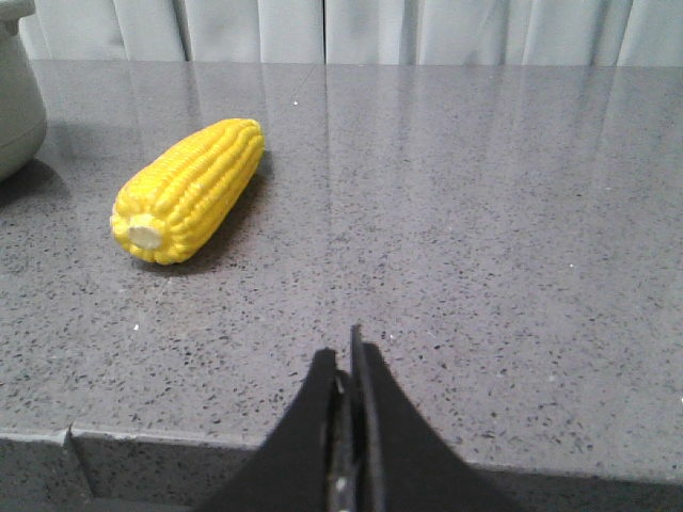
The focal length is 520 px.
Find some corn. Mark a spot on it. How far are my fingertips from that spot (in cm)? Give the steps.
Where the fingertips would meet: at (351, 387), depth ~ 11.7 cm
Corn: at (169, 208), depth ~ 25.9 cm
Ahead = object depth - fingertip depth = 25.9 - 11.7 = 14.2 cm
Right of the fingertips ~ -8.6 cm
Down from the fingertips ~ -4.9 cm
Straight-line distance = sqrt(ahead**2 + right**2 + down**2) = sqrt(14.2**2 + (-8.6)**2 + (-4.9)**2) = 17.3 cm
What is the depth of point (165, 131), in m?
0.483
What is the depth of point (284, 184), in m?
0.379
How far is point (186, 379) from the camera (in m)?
0.212
